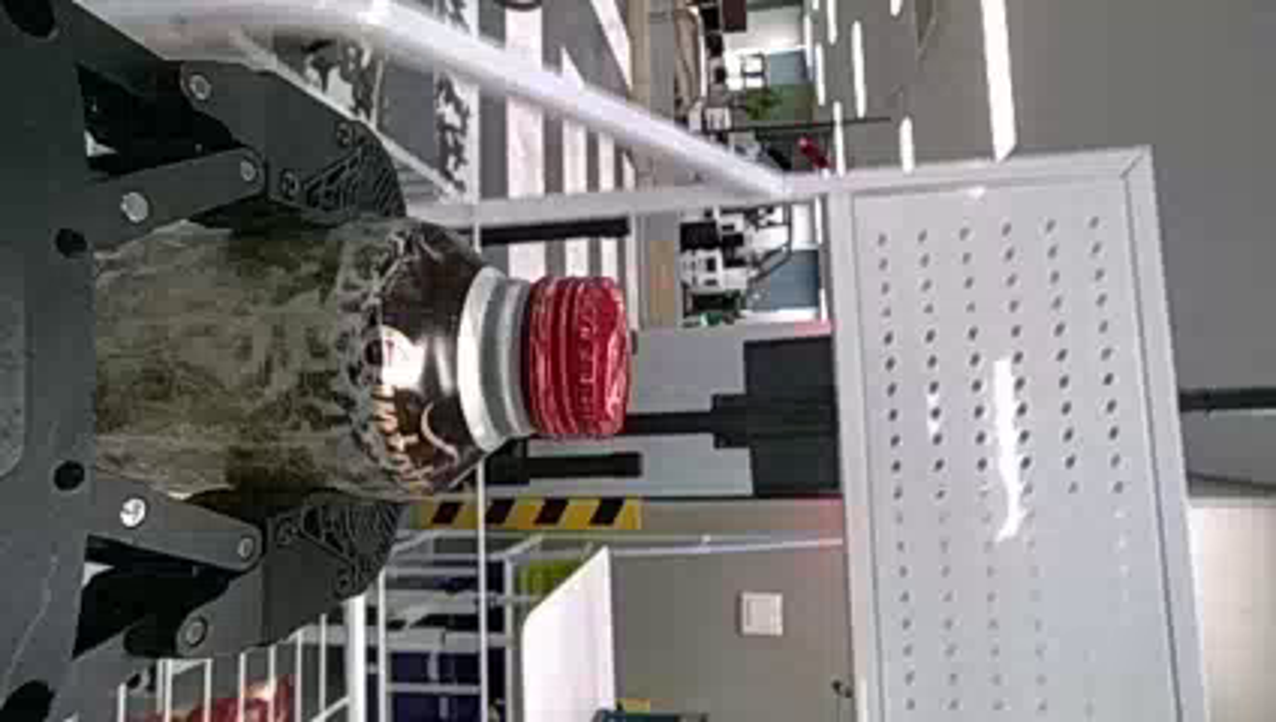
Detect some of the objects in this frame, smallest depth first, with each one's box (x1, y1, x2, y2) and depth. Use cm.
white perforated metal panel: [831, 153, 1204, 722], 39.1 cm
white wall switch: [740, 593, 782, 638], 199.2 cm

